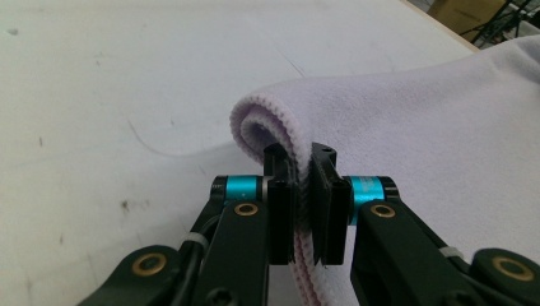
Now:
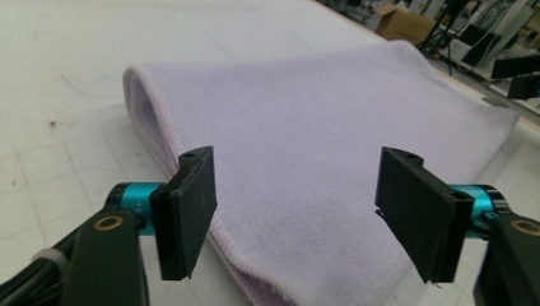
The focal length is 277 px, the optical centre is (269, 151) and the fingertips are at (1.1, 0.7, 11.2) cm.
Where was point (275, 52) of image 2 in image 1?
[358, 74]
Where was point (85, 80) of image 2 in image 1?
[155, 130]
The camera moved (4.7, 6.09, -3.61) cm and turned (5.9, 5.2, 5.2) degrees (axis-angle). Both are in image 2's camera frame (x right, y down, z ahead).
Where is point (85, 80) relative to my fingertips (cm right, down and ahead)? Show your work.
In image 1: (155, 130)
Lens distortion: small
Without the rotation = (155, 130) rotated by (-5.9, -5.2, -5.2) degrees = (124, 170)
Shift in y = 170 - 80 = 90 px
Pixels from centre = 170 - 151 = 19 px
Depth = (focal length * move down - pixels from centre * move ahead) / shift = (277 * 6.09 - 19 * (-3.61)) / 90 = (1686.93 - (-68.59)) / 90 = 1755.52 / 90 = 19.5 cm
Right of the camera = (x - centre x) * depth / focal length = (85 - 269) * 19.5 / 277 = -13.0 cm
Down from the camera = (y - centre y) * depth / focal length = (80 - 151) * 19.5 / 277 = -5.0 cm
From the fingertips = (right, down, depth) - fingertips = (-13.0, -5.0, 19.5) - (1.1, 0.7, 11.2) = (-14.1, -5.7, 8.3) cm
Between the fingers? no
